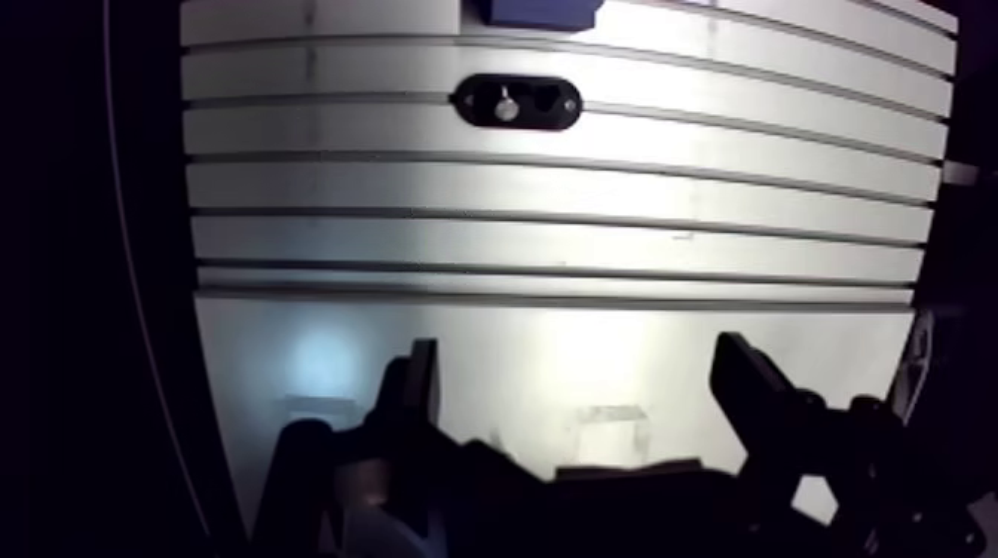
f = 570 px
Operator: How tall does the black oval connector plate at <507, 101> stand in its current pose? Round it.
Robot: It stands 6 cm high.
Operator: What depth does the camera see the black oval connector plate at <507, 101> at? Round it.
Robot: Depth: 41 cm.
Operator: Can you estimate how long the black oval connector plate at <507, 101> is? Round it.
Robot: 11 cm end to end.
